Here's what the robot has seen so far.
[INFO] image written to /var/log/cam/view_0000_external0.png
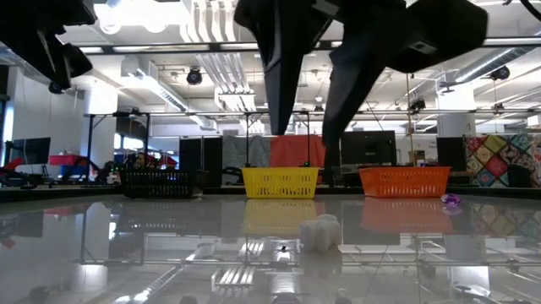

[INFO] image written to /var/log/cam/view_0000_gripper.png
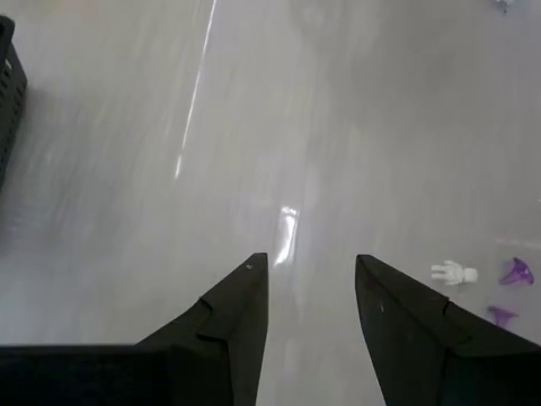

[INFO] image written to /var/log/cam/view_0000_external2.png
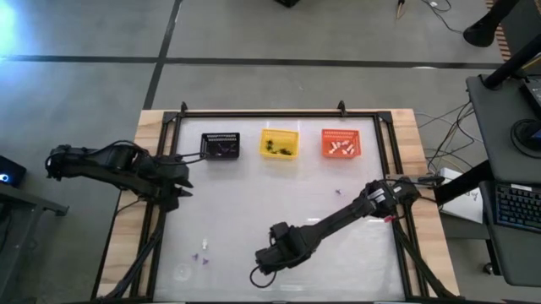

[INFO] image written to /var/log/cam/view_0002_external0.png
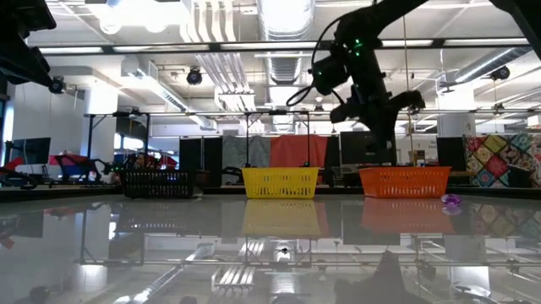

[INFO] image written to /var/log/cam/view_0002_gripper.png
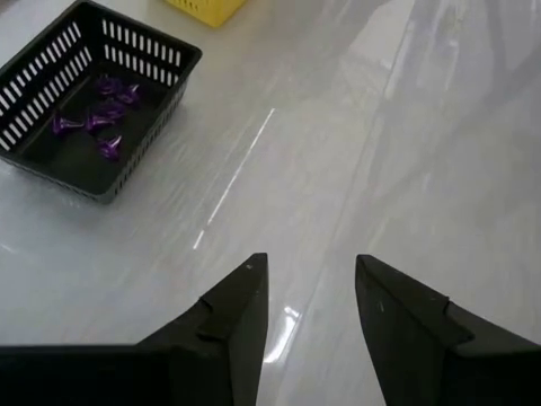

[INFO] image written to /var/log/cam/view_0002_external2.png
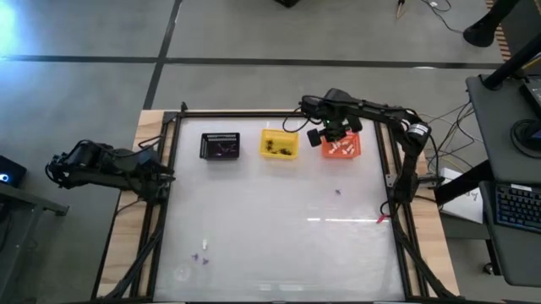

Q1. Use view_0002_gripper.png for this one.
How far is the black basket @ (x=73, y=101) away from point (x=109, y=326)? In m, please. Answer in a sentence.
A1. Going straight from the black basket @ (x=73, y=101) to point (x=109, y=326) covers 0.194 m.

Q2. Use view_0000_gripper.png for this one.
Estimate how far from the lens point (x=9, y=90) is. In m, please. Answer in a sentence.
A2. The camera sees point (x=9, y=90) at a depth of 0.237 m.

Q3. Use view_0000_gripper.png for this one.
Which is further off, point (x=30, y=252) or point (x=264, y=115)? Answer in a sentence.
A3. For point (x=30, y=252) versus point (x=264, y=115), the deeper object is point (x=264, y=115).

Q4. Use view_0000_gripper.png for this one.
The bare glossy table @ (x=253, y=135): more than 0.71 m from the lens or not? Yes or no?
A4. No.

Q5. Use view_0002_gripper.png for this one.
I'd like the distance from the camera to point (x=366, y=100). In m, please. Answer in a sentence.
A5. The distance from the camera to point (x=366, y=100) is 0.397 m.

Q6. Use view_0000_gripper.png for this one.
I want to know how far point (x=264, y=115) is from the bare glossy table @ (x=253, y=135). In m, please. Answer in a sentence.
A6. distance from point (x=264, y=115) to the bare glossy table @ (x=253, y=135) is roughly 0.018 m

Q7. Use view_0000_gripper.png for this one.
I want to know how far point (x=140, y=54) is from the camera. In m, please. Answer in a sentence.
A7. Seen from the camera, point (x=140, y=54) lies at a depth of 0.286 m.

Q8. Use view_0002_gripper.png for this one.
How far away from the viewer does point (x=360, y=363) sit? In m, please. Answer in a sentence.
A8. The depth of point (x=360, y=363) is 0.276 m.

